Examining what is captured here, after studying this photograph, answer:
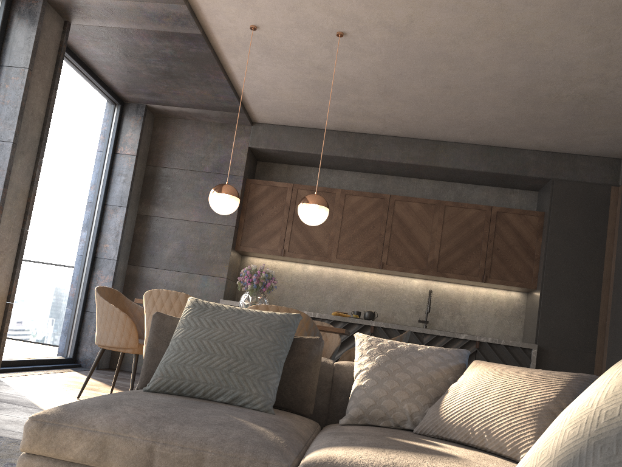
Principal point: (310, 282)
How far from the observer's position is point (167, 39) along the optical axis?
4.59 metres

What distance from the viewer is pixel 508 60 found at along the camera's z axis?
13.9ft

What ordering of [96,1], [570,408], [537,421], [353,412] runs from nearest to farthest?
[570,408], [537,421], [353,412], [96,1]

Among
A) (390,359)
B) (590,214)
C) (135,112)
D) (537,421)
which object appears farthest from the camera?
(135,112)

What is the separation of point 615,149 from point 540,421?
4.85 m

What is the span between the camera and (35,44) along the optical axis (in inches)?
164

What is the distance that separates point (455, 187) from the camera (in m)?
6.39

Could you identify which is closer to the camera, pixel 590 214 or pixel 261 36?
pixel 261 36

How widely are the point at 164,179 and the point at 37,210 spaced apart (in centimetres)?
168

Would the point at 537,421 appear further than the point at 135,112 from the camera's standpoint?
No

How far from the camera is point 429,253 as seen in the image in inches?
236

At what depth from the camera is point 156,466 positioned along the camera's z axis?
1.55m

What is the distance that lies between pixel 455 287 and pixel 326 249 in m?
1.58

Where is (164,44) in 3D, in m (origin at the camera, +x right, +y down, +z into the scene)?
(-1.27, -2.08, 4.68)

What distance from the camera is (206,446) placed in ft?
5.12

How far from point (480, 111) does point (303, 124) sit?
198 cm

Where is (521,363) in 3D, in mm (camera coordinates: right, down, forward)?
(2172, 831, 5535)

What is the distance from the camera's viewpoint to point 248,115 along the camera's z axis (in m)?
6.04

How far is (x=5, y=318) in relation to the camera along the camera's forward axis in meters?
4.27

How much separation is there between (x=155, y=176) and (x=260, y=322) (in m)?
4.61

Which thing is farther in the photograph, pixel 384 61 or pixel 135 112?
pixel 135 112

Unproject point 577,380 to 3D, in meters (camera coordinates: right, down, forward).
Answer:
(0.94, 0.34, 1.88)

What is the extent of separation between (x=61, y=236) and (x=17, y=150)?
4.29ft
